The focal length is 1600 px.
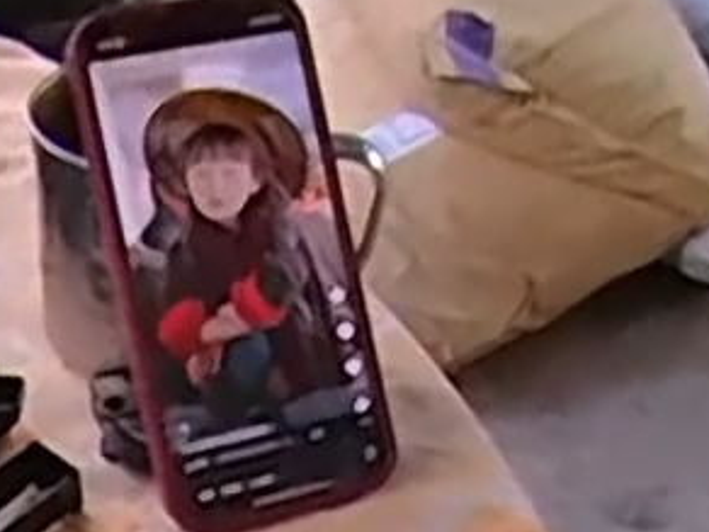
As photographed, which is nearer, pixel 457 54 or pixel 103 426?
pixel 103 426

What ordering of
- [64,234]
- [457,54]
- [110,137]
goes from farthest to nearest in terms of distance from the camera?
1. [457,54]
2. [64,234]
3. [110,137]

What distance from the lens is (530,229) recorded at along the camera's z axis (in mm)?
1664

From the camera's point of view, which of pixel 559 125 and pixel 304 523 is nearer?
pixel 304 523

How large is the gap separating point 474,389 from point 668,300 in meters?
0.243

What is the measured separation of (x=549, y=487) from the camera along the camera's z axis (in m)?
1.670

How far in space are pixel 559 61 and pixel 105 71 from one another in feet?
3.335

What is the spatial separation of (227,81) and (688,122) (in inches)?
41.86

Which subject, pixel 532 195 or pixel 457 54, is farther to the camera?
pixel 532 195

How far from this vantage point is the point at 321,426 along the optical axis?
492mm

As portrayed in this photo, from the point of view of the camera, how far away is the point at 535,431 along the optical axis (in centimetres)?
171.0

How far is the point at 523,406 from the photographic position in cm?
176.6

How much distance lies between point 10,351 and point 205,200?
0.115 metres

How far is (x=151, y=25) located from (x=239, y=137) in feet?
0.148

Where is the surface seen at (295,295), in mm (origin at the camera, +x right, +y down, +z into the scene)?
(-18, 9, 486)

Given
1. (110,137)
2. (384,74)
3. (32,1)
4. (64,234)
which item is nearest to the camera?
(110,137)

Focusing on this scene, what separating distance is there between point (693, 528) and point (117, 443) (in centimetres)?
110.5

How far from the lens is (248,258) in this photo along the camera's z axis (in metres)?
0.481

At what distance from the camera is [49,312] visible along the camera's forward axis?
0.542 metres

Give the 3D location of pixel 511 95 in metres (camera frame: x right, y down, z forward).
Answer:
(0.132, -0.144, 1.368)

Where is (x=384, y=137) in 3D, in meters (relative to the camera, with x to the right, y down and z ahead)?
(0.031, -0.134, 1.676)

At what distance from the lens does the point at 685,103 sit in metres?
1.467

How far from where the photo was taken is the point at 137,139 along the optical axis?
1.537 ft
